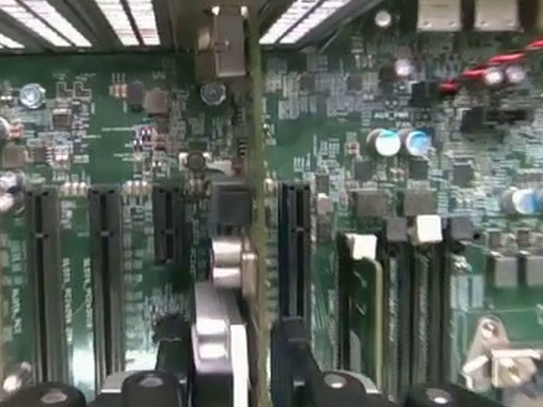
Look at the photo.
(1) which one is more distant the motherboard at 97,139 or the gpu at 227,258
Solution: motherboard
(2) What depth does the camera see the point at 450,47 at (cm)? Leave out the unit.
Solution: 19.5
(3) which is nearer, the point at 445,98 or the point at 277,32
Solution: point at 277,32
